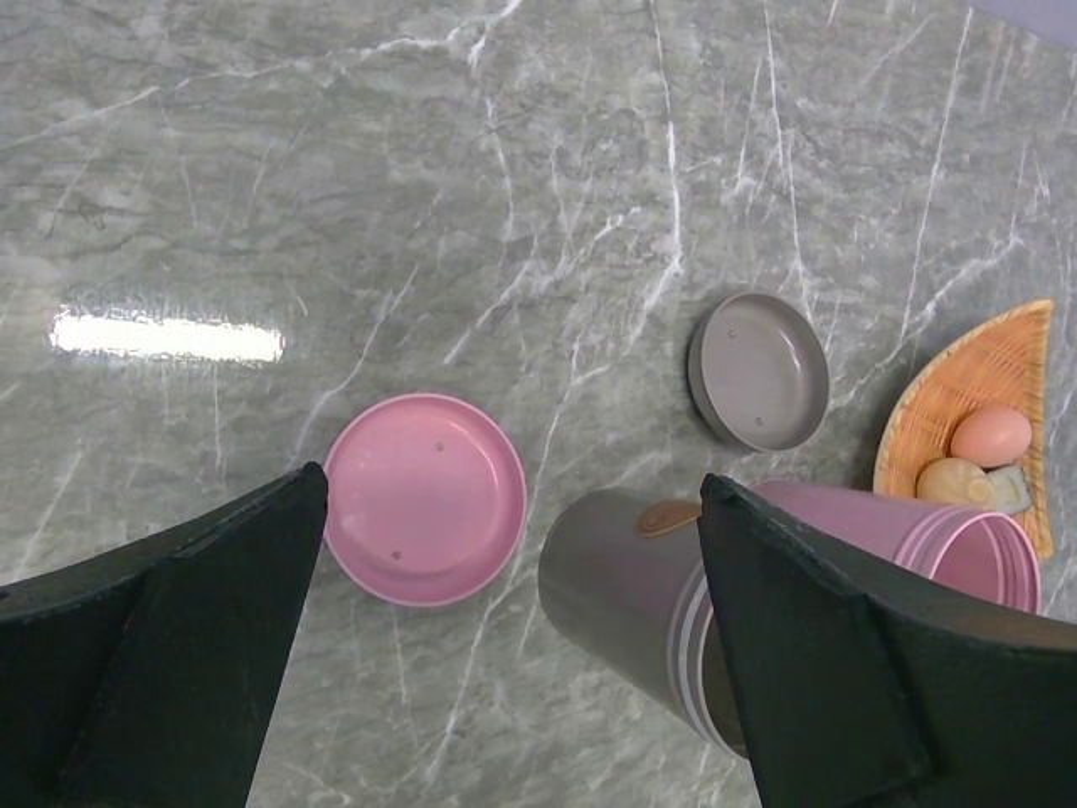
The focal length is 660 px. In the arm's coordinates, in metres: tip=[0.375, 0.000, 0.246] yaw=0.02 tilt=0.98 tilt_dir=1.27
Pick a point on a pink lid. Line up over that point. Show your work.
Pink lid: pixel (428, 483)
Spot straight below the gripper: (351, 451)
Error right in the picture ≈ 0.043 m
Error up in the picture ≈ -0.019 m
Picture right, in the arm's axes = (cos(yaw), sin(yaw)) = (cos(0.02), sin(0.02)) = (1.000, 0.020)
Picture up, in the arm's axes = (-sin(yaw), cos(yaw)) = (-0.020, 1.000)
Move = error right · picture right + error up · picture up = 0.043 · (1.000, 0.020) + (-0.019) · (-0.020, 1.000) = (0.043, -0.018) m
New position = tip + move = (0.375, 0.000) + (0.043, -0.018) = (0.418, -0.018) m
Length of the move = √(0.043² + (-0.018)²) = 0.047 m
Lined up already (within 0.02 m)? 0.047 ≥ 0.02, so no
